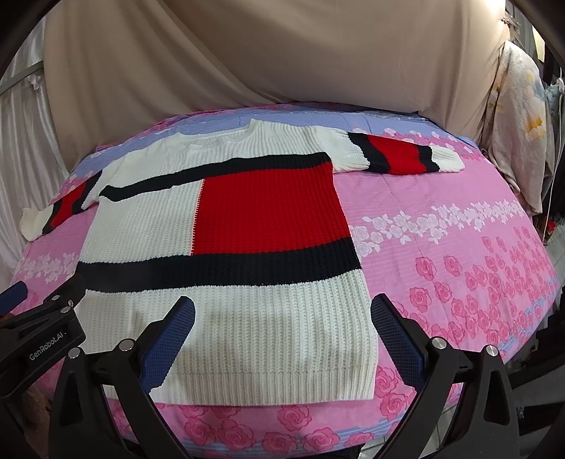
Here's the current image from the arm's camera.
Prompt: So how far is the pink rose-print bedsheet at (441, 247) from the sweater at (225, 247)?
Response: 29.8 centimetres

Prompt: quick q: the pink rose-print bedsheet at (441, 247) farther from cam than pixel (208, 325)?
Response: Yes

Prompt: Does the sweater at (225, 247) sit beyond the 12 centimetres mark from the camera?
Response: Yes

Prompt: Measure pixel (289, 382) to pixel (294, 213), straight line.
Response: 21.0 centimetres

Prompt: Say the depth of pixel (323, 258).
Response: 25.0 centimetres

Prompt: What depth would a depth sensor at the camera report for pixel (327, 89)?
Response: 54.6 centimetres

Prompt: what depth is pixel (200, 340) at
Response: 18.5 centimetres

